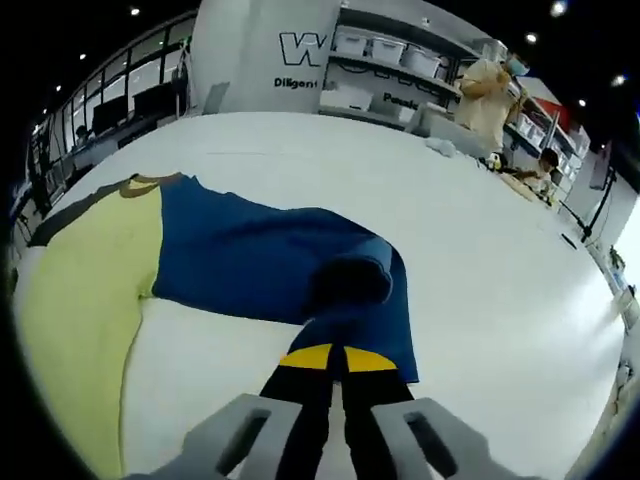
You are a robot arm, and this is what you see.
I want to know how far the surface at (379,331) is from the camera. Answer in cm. 12.7 centimeters
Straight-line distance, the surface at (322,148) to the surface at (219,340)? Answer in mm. 400 millimeters
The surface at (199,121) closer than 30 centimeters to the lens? no
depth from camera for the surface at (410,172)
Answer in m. 0.384 meters
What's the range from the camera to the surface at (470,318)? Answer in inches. 5.9 inches
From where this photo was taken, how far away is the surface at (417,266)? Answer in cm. 18.9 centimeters
